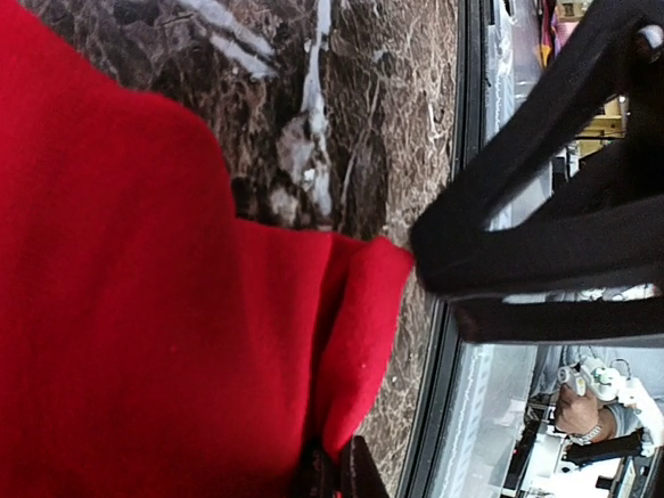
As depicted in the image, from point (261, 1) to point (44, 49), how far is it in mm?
52

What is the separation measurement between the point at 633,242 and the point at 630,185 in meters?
0.04

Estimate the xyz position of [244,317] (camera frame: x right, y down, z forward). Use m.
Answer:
(-0.015, 0.011, 0.063)

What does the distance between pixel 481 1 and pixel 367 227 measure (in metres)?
0.21

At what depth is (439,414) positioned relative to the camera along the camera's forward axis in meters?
0.18

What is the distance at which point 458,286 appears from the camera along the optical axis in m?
0.07

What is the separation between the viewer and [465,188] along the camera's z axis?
0.07 metres

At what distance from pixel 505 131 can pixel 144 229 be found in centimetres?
6.4

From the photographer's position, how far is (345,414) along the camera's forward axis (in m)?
0.08

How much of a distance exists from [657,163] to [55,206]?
0.11m

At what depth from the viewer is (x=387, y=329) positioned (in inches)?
3.61

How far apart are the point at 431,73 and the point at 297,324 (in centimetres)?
11.7

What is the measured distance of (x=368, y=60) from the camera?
0.11 metres

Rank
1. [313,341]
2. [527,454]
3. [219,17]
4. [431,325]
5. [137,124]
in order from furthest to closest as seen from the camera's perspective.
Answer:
[527,454], [431,325], [313,341], [219,17], [137,124]

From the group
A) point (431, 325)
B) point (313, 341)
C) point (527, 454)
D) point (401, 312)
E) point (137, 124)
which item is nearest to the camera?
point (137, 124)

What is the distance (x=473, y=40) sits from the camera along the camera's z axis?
0.637 ft

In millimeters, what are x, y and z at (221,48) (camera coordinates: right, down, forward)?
(-21, -38, 65)

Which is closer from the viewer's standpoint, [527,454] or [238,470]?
[238,470]

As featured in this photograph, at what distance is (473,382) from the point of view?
21.5 centimetres

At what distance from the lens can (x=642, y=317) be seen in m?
0.06

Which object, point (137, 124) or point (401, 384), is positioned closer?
point (137, 124)

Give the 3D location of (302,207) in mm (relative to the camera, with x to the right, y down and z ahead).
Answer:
(-7, -9, 87)

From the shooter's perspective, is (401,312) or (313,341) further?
(401,312)
